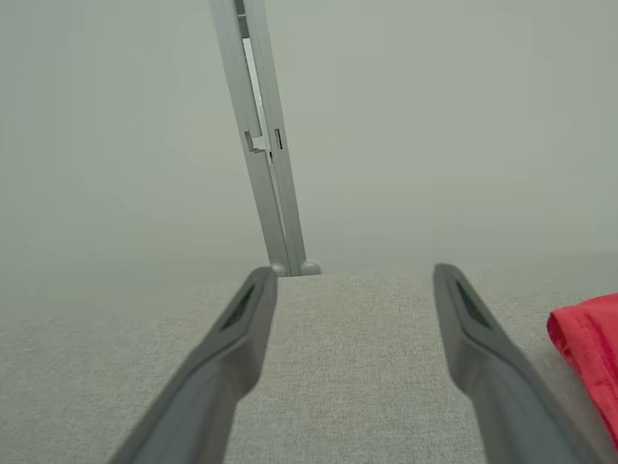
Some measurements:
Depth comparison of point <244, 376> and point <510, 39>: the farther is point <510, 39>.
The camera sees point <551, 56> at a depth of 0.591 meters.
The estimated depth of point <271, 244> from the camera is 0.781 meters.
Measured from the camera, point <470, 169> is 0.670 meters away.
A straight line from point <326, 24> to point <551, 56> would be 0.358 meters long.
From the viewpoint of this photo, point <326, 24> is 0.620 meters away.
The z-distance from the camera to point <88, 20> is 0.660 meters.
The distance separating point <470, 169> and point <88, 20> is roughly 0.679 meters.
